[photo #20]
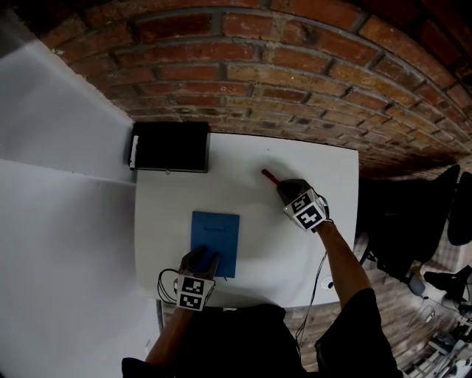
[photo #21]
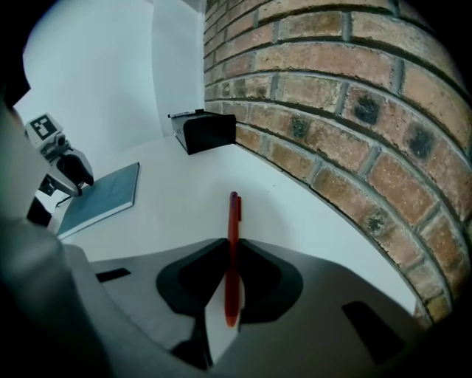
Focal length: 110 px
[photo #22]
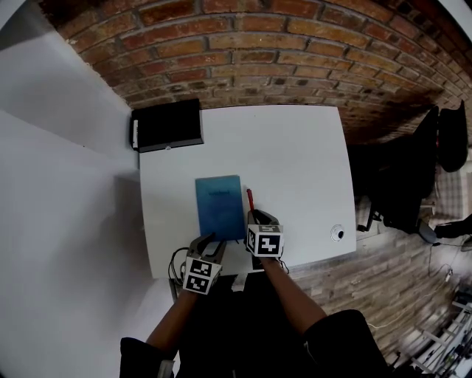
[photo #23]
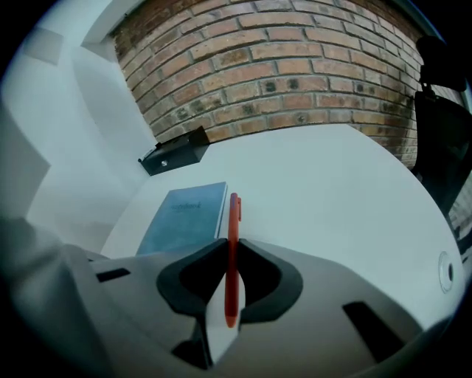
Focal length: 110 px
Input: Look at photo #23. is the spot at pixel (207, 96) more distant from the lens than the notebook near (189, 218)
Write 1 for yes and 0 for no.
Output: 1
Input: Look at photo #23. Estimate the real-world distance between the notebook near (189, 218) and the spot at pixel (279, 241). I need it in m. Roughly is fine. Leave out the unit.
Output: 0.14
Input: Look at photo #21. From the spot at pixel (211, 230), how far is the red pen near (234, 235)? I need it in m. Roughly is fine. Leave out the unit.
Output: 0.03
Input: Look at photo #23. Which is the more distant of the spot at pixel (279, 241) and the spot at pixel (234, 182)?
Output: spot at pixel (234, 182)
